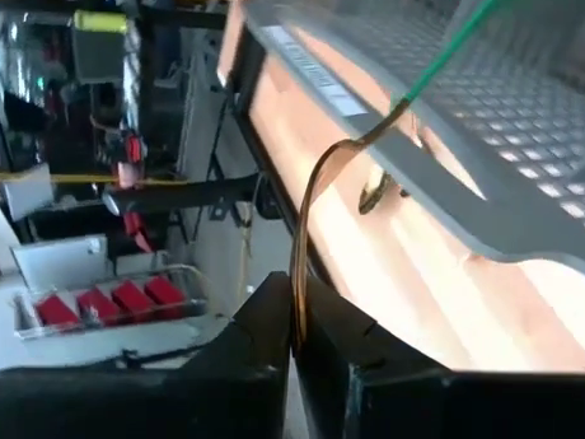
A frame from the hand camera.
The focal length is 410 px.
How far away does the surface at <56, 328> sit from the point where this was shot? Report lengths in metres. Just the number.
3.78
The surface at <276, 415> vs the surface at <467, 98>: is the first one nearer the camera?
Yes
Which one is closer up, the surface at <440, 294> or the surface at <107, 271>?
surface at <440, 294>
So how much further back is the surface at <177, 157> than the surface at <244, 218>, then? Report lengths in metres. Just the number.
1.17
